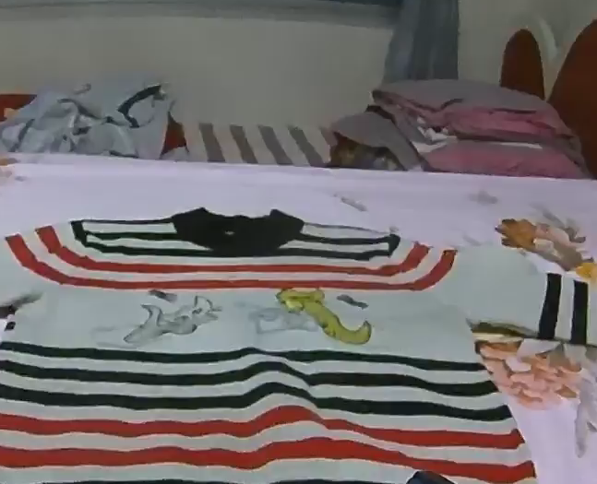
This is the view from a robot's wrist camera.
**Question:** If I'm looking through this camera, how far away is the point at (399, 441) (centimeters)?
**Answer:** 50.9cm

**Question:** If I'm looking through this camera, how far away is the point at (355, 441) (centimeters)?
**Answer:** 49.3cm

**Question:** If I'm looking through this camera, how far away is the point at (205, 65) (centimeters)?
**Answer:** 235.8cm

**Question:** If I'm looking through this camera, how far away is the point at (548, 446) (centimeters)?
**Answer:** 52.9cm

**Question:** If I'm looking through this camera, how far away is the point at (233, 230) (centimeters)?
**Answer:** 84.0cm

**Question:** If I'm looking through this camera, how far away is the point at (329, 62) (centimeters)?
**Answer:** 244.6cm

